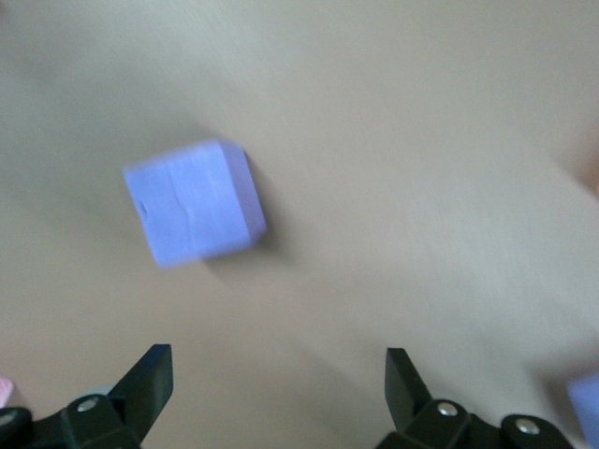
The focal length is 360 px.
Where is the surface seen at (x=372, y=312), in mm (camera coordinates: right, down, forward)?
(53, 64, 274)

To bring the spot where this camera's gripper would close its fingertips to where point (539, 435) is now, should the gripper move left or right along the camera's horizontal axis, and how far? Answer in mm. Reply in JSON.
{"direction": "right", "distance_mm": 71}

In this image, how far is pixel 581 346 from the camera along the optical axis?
274mm

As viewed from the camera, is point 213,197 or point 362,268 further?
point 362,268

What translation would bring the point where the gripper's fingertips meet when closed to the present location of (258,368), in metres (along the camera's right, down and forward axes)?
(-0.024, 0.048, 0.121)

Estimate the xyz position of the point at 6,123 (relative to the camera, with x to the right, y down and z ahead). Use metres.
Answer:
(-0.213, -0.076, 0.258)

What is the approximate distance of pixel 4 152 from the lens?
0.262 m

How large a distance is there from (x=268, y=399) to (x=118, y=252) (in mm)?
164

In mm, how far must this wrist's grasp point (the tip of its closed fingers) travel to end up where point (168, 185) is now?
114

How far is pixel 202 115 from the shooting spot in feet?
0.831

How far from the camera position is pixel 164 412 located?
29.5cm

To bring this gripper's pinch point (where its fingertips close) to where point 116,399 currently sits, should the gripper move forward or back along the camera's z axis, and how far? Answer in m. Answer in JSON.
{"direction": "back", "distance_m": 0.051}

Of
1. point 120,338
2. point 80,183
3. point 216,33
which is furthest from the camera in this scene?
point 120,338

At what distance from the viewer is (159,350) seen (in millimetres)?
142

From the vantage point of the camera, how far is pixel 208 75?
248 millimetres

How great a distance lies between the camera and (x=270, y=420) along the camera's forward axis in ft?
0.960

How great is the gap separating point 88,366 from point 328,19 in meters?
0.318

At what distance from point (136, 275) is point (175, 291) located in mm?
32

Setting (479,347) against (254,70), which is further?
(479,347)

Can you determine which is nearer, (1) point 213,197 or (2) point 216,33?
(1) point 213,197

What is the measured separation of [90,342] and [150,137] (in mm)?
170

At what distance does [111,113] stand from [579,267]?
1.168ft

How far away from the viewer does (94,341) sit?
28.6cm

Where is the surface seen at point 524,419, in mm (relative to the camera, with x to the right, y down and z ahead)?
(60, 52, 97)

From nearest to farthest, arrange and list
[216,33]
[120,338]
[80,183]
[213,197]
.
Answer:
[213,197] → [216,33] → [80,183] → [120,338]

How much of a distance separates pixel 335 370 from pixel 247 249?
0.118m

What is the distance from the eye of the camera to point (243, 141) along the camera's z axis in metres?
0.256
